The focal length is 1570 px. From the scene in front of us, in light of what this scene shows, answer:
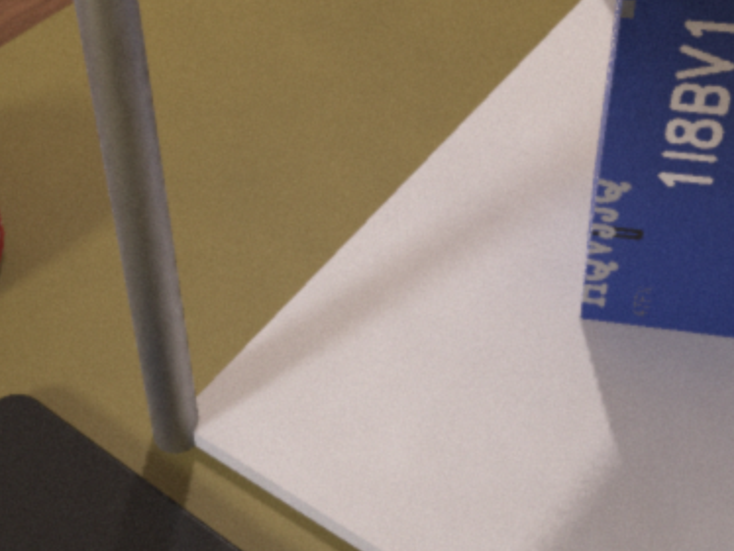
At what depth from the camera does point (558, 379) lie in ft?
1.762

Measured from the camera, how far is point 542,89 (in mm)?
632

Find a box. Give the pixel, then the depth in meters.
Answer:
(731, 114), 0.473 meters

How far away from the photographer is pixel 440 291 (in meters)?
0.563

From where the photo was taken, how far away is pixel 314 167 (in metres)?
0.615

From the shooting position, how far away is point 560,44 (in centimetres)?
65.0

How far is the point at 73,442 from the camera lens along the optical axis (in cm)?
52.0

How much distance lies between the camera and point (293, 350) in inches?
21.48
